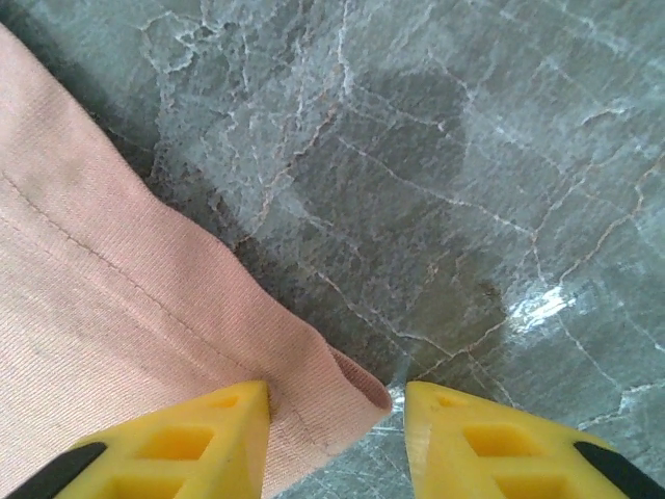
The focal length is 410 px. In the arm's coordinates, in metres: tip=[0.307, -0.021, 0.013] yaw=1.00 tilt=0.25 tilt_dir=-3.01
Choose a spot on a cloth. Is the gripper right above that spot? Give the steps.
Cloth: pixel (132, 316)
Spot straight below the gripper: (338, 398)
Error right in the image ~ -0.042 m
Error up in the image ~ 0.022 m
Image right, in the arm's axes = (cos(yaw), sin(yaw)) = (cos(1.00), sin(1.00)) = (0.540, 0.841)
Image up, in the arm's axes = (-sin(yaw), cos(yaw)) = (-0.841, 0.540)
Move = error right * image right + error up * image up = -0.042 * (0.540, 0.841) + 0.022 * (-0.841, 0.540) = (-0.041, -0.023) m
Target = tip + move = (0.307, -0.021) + (-0.041, -0.023) = (0.266, -0.044) m
Length of the move = sqrt((-0.041)**2 + (-0.023)**2) = 0.047 m
Lined up (within 0.02 m)? 0.047 >= 0.02, so no
